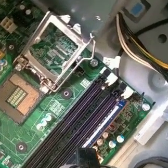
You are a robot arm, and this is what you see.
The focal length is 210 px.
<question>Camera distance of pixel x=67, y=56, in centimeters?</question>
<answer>About 22cm.</answer>
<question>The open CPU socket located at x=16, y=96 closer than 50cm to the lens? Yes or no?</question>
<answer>Yes.</answer>
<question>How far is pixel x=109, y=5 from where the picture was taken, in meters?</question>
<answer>About 0.13m.</answer>
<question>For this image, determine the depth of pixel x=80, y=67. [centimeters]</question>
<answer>About 21cm.</answer>
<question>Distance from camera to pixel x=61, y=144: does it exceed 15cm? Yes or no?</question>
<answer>Yes.</answer>
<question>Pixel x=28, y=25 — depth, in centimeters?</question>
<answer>About 21cm.</answer>
